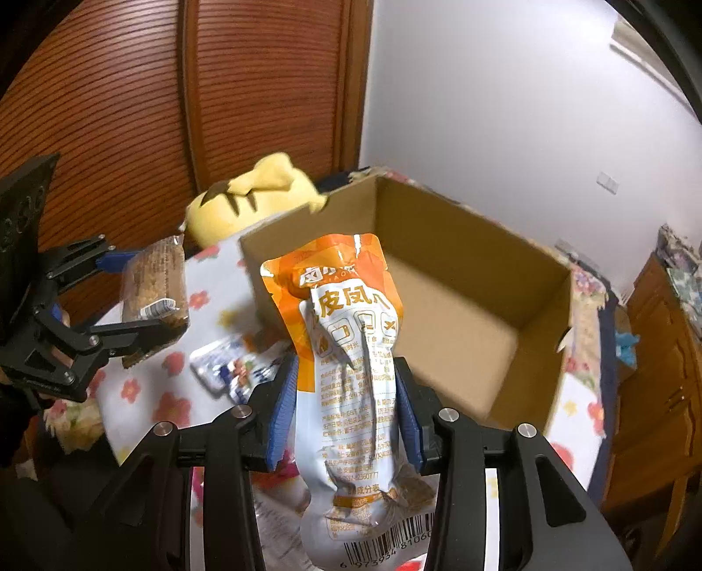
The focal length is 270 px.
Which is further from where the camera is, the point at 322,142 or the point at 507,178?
the point at 507,178

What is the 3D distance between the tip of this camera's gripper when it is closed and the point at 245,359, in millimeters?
185

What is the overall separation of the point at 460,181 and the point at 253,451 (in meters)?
2.149

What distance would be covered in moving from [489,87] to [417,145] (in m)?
0.771

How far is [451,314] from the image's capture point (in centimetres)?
35.0

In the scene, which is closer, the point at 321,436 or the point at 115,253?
the point at 321,436

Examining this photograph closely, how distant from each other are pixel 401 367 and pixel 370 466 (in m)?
0.041

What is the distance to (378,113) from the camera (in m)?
1.858

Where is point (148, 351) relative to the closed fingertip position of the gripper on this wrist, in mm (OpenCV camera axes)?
(-119, 0, 0)

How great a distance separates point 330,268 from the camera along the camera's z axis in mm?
130

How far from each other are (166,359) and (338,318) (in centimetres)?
28.8

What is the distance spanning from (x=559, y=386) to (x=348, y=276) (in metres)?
0.177

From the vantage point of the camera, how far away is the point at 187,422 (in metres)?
0.229

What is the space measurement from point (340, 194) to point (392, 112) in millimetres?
1994

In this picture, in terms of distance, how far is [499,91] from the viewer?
3.930ft

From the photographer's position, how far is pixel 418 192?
0.345m

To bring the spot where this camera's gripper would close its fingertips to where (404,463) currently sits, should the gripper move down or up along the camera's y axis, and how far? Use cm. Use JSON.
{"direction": "down", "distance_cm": 2.4}

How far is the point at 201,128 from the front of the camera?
645 millimetres

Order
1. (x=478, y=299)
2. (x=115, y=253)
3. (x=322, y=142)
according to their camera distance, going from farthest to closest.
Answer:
(x=322, y=142) → (x=478, y=299) → (x=115, y=253)

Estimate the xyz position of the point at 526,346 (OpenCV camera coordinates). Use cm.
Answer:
(21.8, 6.6, 26.4)

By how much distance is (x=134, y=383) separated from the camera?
24.9cm

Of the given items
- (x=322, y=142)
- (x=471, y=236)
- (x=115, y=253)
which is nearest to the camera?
(x=115, y=253)

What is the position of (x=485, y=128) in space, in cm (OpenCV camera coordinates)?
(97.6, -112.6, 143.2)

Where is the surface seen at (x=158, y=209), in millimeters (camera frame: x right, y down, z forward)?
(-613, -269, 713)

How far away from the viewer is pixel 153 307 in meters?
0.128

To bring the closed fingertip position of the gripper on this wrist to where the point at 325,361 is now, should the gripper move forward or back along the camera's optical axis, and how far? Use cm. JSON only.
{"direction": "back", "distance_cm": 2.1}

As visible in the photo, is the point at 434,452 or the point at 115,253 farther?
the point at 115,253
